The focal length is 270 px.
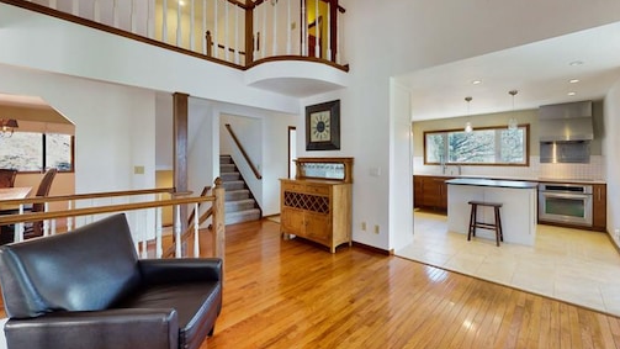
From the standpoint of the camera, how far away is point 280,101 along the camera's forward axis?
4.45m

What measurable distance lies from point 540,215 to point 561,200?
0.46 m

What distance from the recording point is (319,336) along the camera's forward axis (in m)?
2.09

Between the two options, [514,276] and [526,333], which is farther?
[514,276]

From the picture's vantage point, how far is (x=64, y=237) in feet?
5.49

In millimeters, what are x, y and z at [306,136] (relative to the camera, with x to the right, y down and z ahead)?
(-42, -693, 4774)

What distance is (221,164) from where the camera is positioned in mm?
7033

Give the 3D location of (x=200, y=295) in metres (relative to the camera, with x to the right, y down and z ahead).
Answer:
(-0.68, 0.76, 1.80)

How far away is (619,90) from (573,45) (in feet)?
5.88

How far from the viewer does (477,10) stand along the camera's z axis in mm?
2720

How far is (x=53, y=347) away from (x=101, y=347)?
208 millimetres

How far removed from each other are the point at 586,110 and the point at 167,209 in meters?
8.26

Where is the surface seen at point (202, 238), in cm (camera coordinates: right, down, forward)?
(-178, 106, 473)

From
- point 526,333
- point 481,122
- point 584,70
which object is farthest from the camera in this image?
point 481,122

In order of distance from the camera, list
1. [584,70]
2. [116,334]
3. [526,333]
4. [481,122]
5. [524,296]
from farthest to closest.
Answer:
[481,122], [584,70], [524,296], [526,333], [116,334]

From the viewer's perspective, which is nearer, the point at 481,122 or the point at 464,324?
the point at 464,324

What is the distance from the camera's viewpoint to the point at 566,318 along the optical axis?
216 cm

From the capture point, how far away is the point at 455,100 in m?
4.82

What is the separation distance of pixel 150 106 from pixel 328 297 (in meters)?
3.82

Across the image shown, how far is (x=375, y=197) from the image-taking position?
12.6ft

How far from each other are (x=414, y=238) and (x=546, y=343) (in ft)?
8.27

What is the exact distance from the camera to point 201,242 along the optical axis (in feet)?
14.9

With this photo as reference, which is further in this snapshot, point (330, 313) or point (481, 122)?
point (481, 122)
